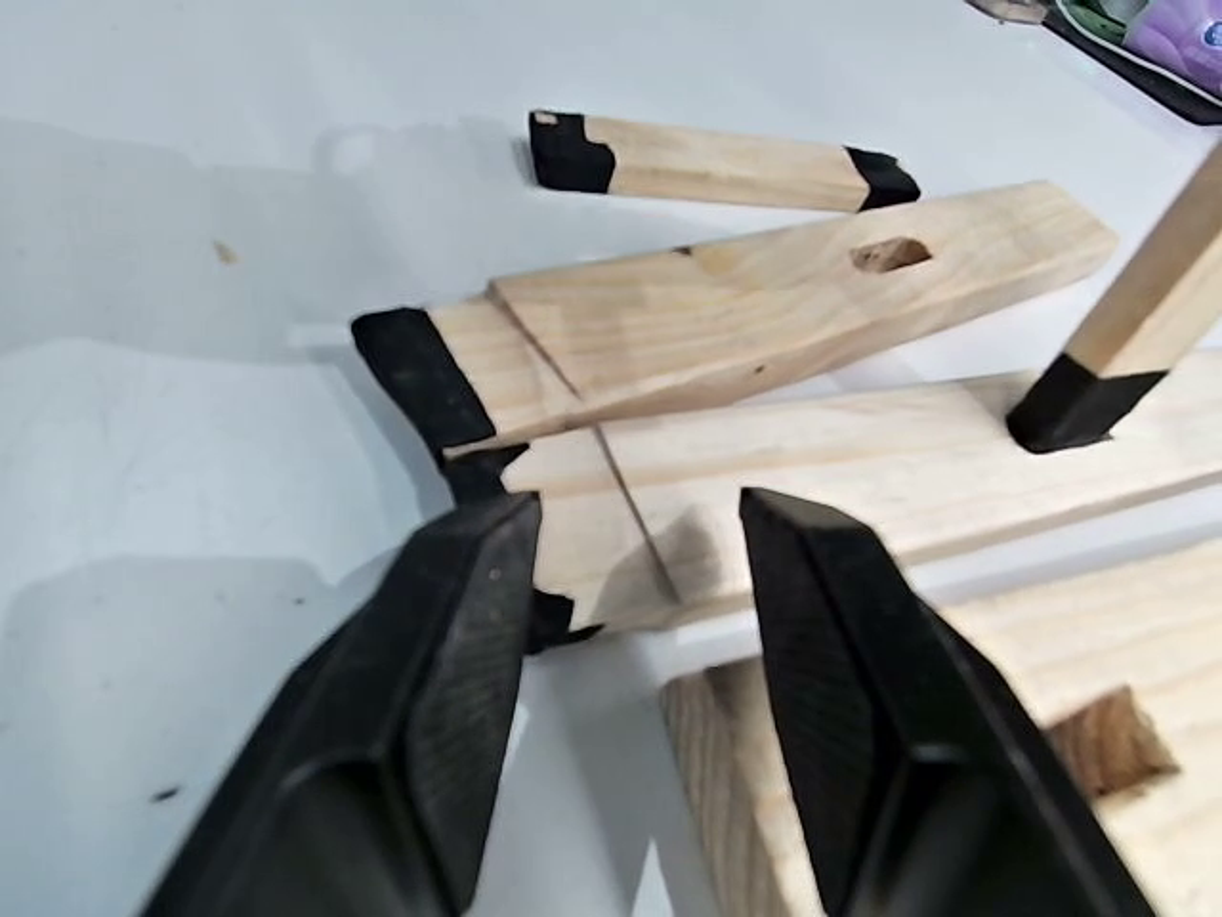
Q: Need to know the nearer one: the short crossbar at (715, 163) or the leg at (1127, 316).
A: the leg
Q: Tell me the width of the short crossbar at (715, 163) in the real world. In metres, please.
A: approx. 0.027 meters
Q: The short crossbar at (715, 163) is how far from the leg at (1127, 316) (metres)?
A: approx. 0.137 meters
